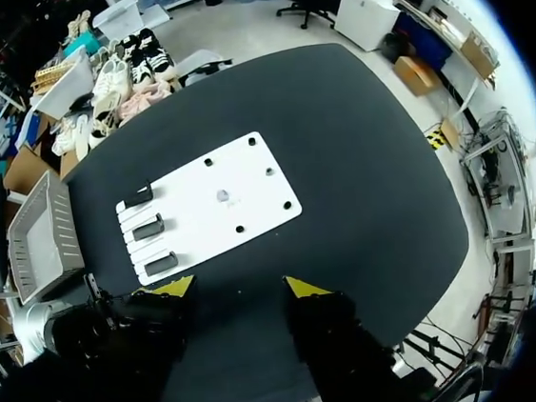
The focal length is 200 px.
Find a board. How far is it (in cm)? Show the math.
Location: (218, 203)
Edges: (182, 165), (225, 253)
Apparent size = sqrt((225 - 182)^2 + (253 - 165)^2) = 98 px
True size ≈ 16.3 cm
Depth = focal length * true size / apparent size = 200 * 16.3 / 98 = 33.3 cm
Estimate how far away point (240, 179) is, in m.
0.319
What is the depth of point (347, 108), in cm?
33.8
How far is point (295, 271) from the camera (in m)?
0.291
